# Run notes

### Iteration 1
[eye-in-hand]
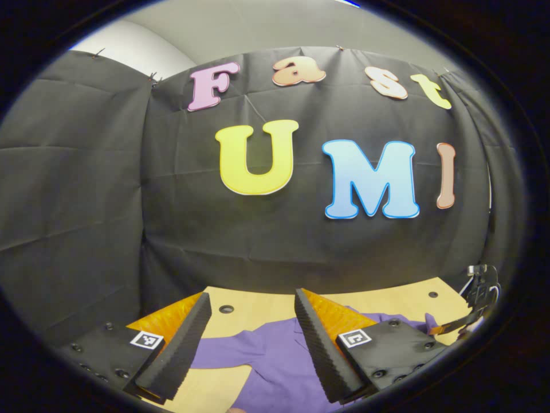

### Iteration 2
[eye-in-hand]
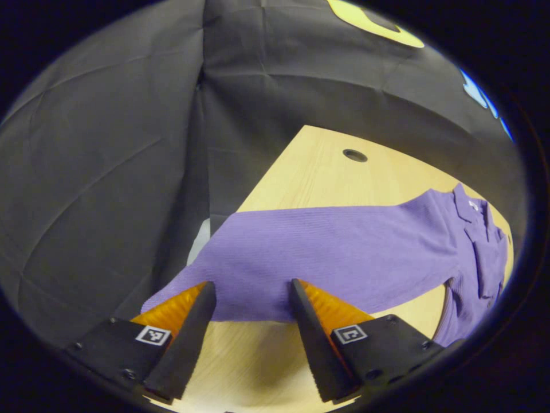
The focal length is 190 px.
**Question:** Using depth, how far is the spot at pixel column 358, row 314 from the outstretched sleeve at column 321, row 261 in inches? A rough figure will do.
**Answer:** Just about 3 in.

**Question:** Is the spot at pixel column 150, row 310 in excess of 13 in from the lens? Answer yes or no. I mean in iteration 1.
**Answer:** Yes

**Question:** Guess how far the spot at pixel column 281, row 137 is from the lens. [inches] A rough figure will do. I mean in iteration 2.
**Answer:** 23 in from the camera.

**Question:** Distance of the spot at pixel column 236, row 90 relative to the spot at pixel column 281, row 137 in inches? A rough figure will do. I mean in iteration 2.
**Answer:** It comes to 10 in.

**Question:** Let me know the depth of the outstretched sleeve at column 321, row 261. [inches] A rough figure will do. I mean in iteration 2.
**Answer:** 6 in or so.

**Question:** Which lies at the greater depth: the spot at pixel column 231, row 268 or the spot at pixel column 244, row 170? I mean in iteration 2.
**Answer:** It's the spot at pixel column 244, row 170.

